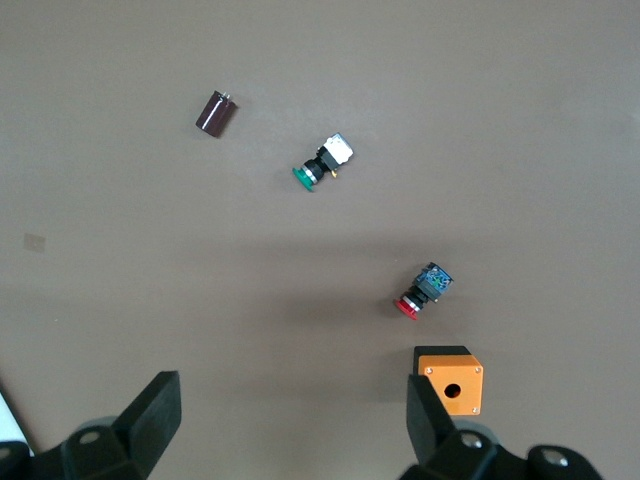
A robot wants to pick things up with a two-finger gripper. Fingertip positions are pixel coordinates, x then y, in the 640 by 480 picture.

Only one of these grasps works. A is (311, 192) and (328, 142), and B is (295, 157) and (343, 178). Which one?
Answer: B

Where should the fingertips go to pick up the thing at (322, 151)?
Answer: [[310, 146], [338, 181]]

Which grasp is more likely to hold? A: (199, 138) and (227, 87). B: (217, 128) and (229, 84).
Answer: A

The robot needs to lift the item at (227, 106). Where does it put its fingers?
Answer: [[201, 104], [234, 126]]

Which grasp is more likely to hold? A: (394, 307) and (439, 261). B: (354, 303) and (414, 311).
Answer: A

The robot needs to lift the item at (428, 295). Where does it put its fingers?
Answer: [[396, 309], [439, 262]]

